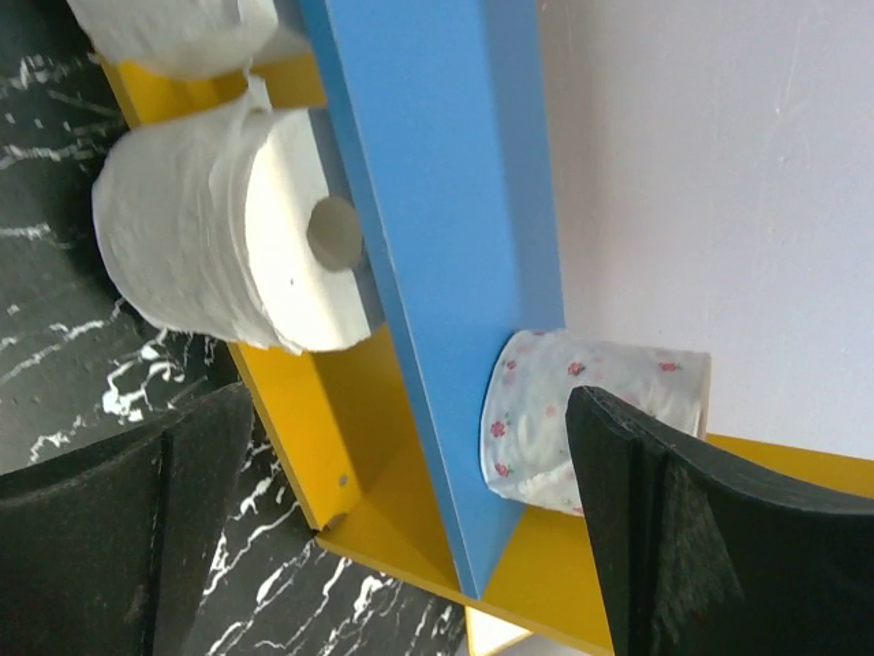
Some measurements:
### If y grows downward from the top of the photo, does the paper towel wrapper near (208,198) have a smaller y than the white roll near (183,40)?
no

### For a grab at the centre of this view, which way should the robot correct to get the white roll, left or right?
left

### If someone accidentally deleted half the image and the white roll survived, which half went, right or left?
right

